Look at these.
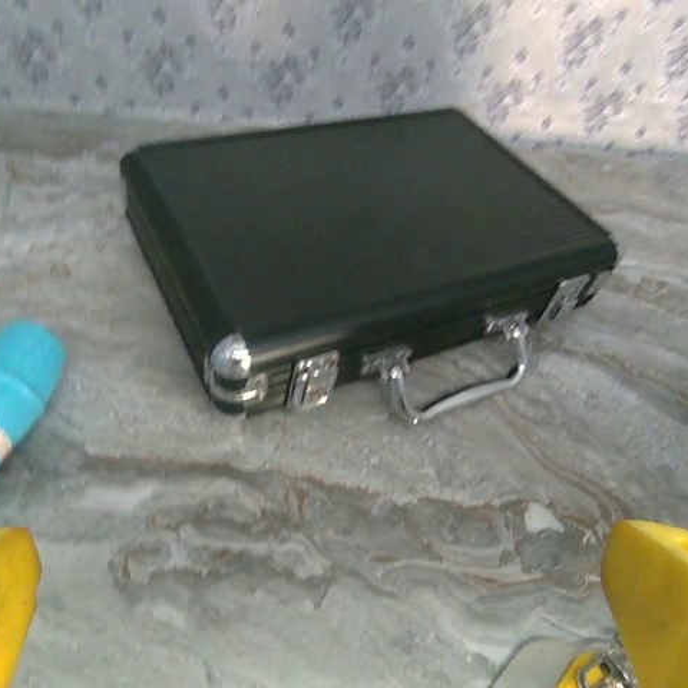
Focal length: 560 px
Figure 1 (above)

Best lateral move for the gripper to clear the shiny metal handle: left.
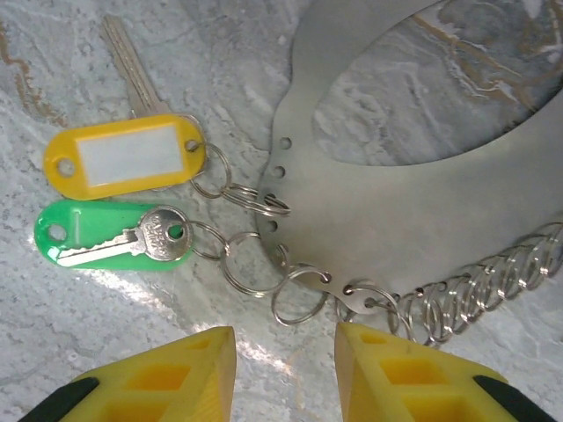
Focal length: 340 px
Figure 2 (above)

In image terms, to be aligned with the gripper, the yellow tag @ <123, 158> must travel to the right.
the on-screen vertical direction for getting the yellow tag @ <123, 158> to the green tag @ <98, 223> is down
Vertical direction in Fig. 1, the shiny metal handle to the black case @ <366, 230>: up.
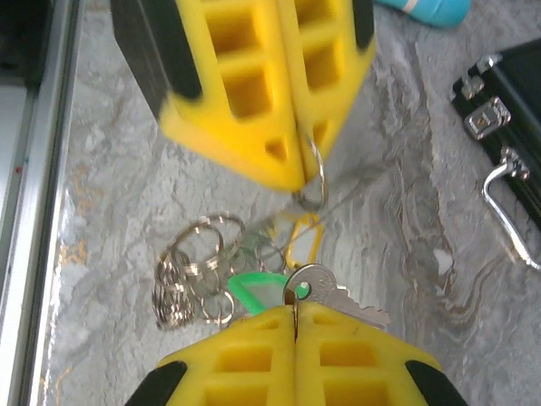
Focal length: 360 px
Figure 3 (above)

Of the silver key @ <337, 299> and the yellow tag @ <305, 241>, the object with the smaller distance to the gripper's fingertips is the silver key.
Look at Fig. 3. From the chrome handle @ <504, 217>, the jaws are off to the left as seen in the photo.
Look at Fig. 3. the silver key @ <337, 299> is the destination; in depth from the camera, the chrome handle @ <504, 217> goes closer
